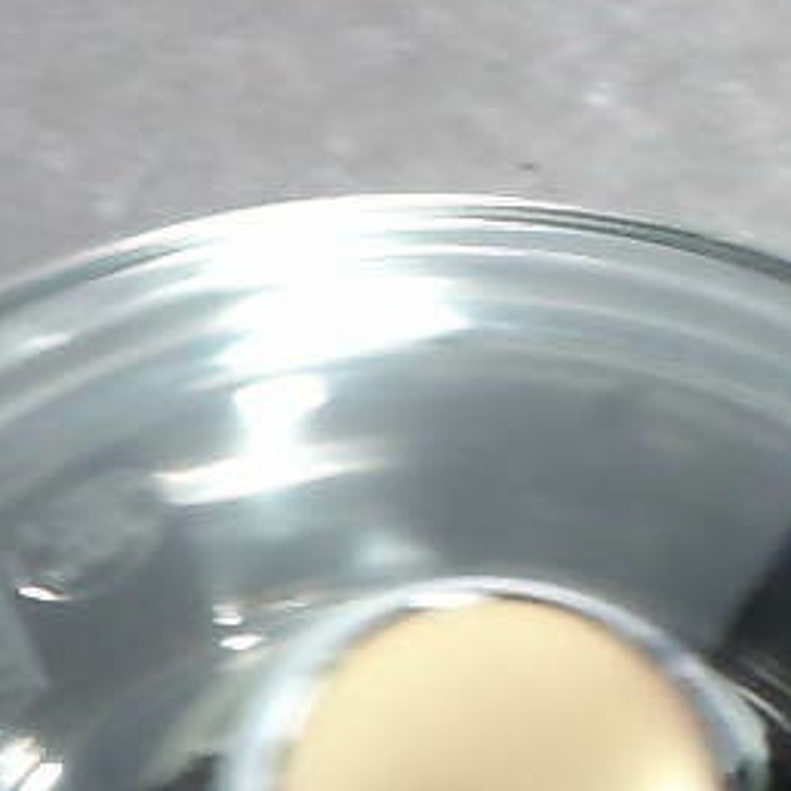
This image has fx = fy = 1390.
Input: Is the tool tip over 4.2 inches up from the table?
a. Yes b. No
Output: a.
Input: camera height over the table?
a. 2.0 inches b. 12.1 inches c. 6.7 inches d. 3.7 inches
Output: b.
